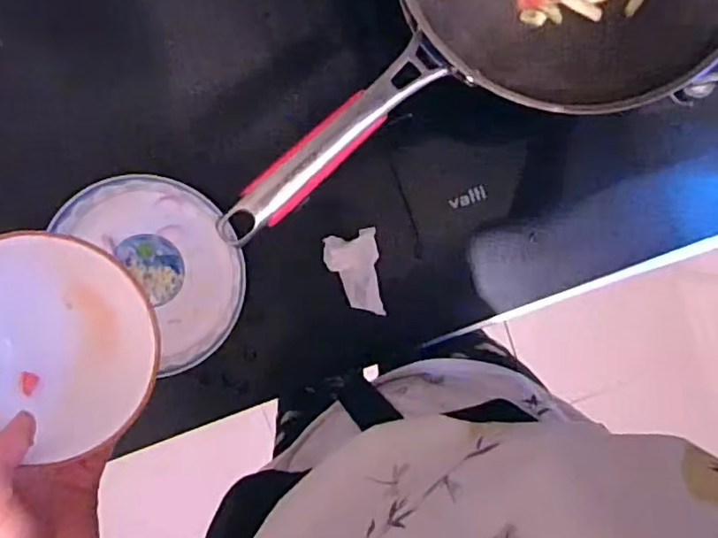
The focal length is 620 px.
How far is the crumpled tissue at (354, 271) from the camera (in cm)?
66.5
